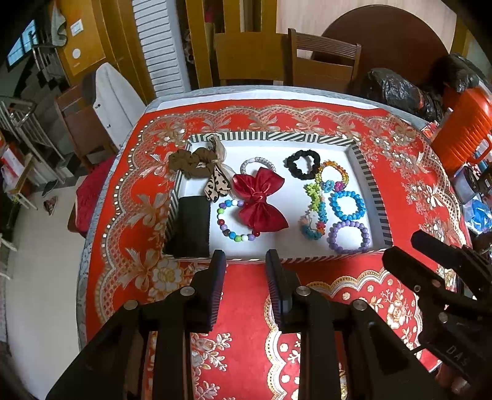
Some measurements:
The black scrunchie @ <296, 172> — how wide is it in reality?
1. 5.1 in 2. 2.4 in 3. 1.7 in 4. 3.5 in
2.
Work out whether the black scrunchie @ <296, 172> or the red bow @ <260, 215> is the more distant one.
1. the red bow 2. the black scrunchie
2.
